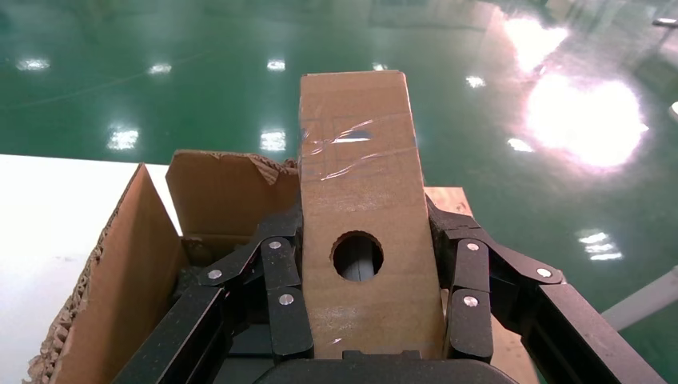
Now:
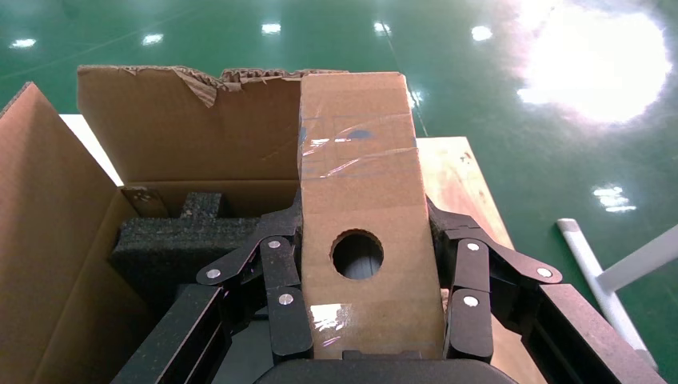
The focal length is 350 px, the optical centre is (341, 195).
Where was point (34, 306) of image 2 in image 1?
[128, 340]
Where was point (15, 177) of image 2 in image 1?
[128, 238]
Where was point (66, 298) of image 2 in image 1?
[144, 334]
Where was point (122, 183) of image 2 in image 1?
[182, 234]
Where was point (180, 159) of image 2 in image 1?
[235, 219]
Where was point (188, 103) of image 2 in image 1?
[253, 180]
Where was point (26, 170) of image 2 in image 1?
[134, 232]
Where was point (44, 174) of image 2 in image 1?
[142, 234]
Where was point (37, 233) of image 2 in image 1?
[135, 281]
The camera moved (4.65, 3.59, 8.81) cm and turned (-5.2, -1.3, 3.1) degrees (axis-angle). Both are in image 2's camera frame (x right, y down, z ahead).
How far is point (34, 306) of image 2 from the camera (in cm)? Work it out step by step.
Same point in image 1: (128, 340)
Lens distortion: small
With the camera's turn undone = (128, 340) rotated by (5.2, 1.3, -3.1) degrees = (152, 313)
Disparity in x = 152 - 34 = 118 px
Pixels from centre = 152 - 341 = -189 px
Depth = (focal length × move right - pixels from centre × move ahead) / disparity = (350 × 4.65 - (-189) × 8.81) / 118 = (1627.5 - (-1665.09)) / 118 = 3292.59 / 118 = 27.9 cm
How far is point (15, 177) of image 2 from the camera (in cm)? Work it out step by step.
Same point in image 1: (128, 238)
Lens distortion: small
With the camera's turn undone = (128, 238) rotated by (5.2, 1.3, -3.1) degrees = (142, 217)
Disparity in x = 142 - 15 = 127 px
Pixels from centre = 142 - 341 = -199 px
Depth = (focal length × move right - pixels from centre × move ahead) / disparity = (350 × 4.65 - (-199) × 8.81) / 127 = (1627.5 - (-1753.19)) / 127 = 3380.69 / 127 = 26.6 cm
